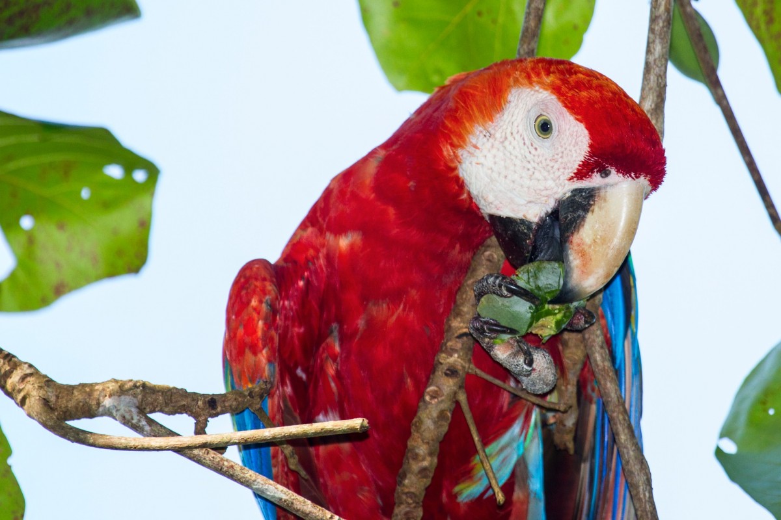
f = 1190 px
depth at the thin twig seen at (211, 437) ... 559 millimetres
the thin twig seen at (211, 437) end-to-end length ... 150 millimetres
